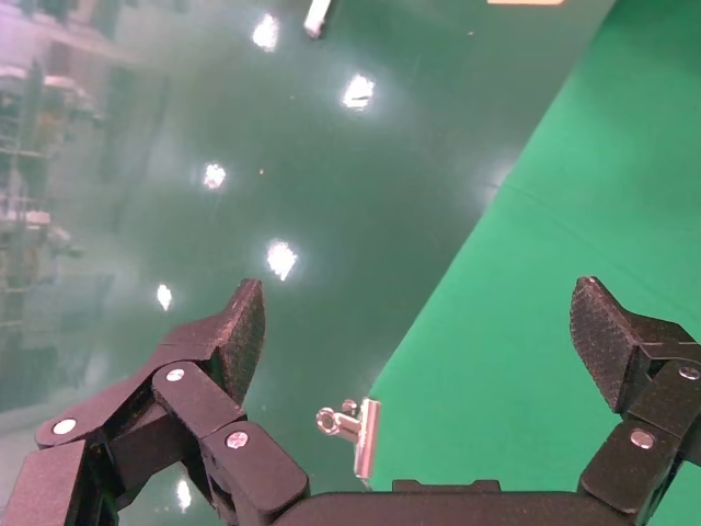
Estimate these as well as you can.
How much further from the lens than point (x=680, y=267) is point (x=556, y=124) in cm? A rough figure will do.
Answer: 5 cm
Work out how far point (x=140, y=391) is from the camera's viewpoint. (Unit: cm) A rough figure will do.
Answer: 11 cm
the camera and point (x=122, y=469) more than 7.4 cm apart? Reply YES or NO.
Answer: YES
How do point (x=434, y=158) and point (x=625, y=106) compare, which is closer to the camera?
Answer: point (x=625, y=106)
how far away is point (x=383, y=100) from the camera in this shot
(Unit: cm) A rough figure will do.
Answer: 44 cm
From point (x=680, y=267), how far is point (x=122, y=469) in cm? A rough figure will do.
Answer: 30 cm
